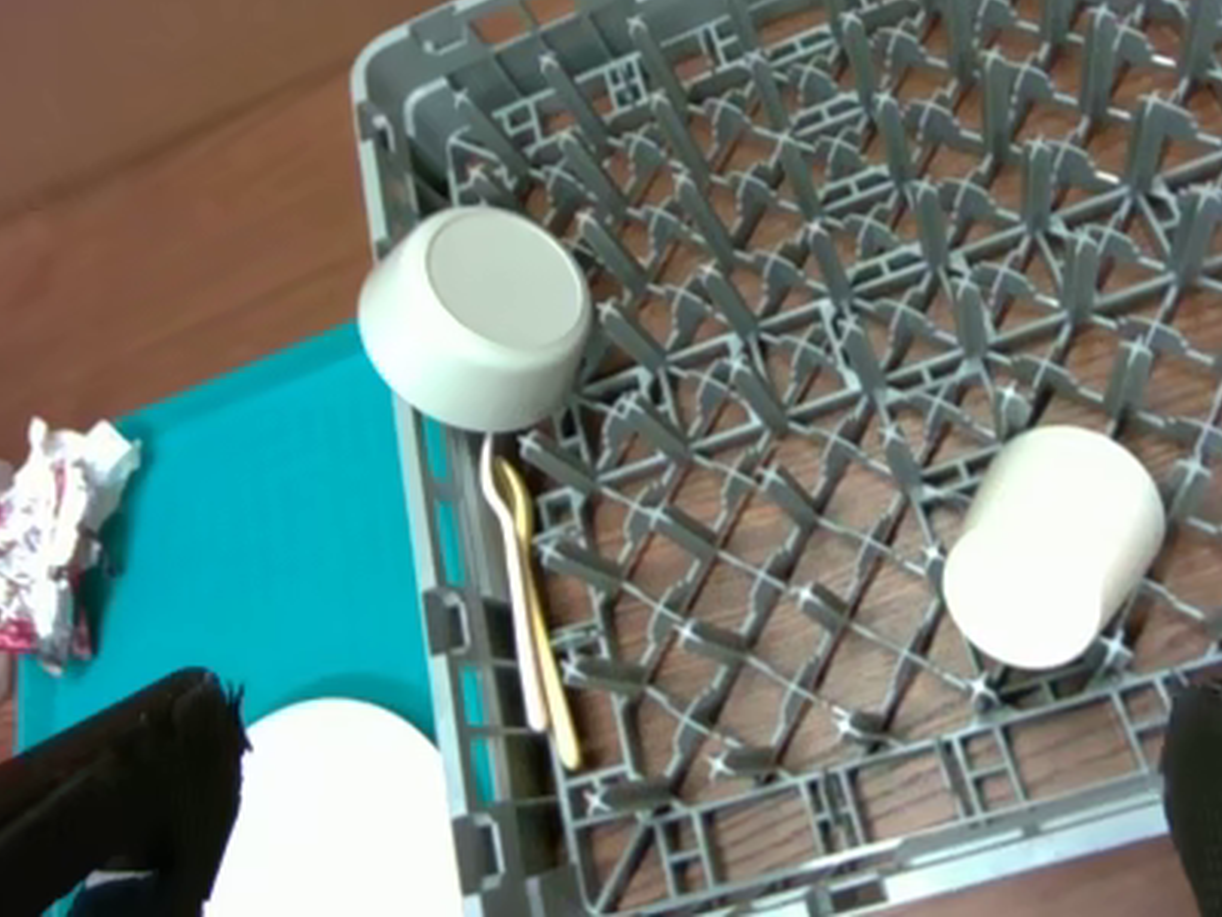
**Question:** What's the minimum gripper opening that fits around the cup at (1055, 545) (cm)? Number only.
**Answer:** 6.8

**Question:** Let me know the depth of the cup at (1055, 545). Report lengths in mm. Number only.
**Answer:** 350

